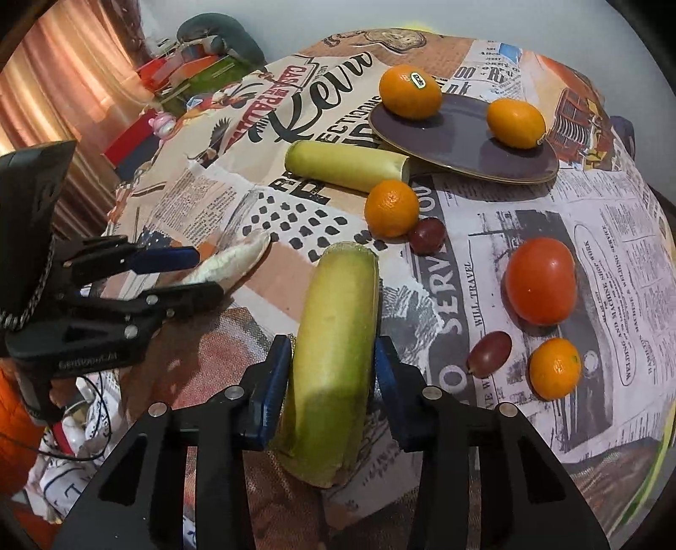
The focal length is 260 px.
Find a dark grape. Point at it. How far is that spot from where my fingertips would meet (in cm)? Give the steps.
Where the fingertips would meet: pixel (332, 352), depth ≈ 12.9 cm
Dark grape: pixel (427, 235), depth ≈ 14.8 cm
Forward = object depth − fingertip depth = 14.8 − 12.9 = 1.9 cm
Right of the fingertips ≈ 5.7 cm
Down from the fingertips ≈ -6.3 cm
Distance = √(forward² + right² + down²) = √(1.9² + 5.7² + (-6.3)²) = 8.7 cm
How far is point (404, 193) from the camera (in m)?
0.149
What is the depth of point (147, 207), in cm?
31.3
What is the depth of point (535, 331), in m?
0.120
